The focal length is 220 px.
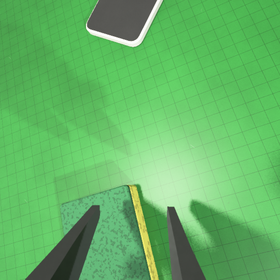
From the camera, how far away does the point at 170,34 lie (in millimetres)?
221

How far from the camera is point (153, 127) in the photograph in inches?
8.14

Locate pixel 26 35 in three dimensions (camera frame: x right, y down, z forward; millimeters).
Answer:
(-143, -133, 285)

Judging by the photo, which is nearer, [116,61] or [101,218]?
[101,218]

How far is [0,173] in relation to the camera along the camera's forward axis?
0.253 metres

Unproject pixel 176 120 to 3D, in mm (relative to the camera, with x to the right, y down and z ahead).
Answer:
(35, -19, 201)

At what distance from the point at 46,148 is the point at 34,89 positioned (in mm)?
75

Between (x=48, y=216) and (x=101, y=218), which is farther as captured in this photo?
(x=48, y=216)

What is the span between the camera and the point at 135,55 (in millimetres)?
229

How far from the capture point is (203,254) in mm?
171

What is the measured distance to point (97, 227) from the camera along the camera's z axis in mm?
179

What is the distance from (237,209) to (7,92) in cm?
28.5

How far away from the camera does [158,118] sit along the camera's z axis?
20.7 centimetres

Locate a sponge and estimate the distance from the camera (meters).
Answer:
(114, 236), 0.173 meters

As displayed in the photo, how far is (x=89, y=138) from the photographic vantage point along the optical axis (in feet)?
0.743

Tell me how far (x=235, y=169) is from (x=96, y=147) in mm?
133

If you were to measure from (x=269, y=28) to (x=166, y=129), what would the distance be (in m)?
0.132
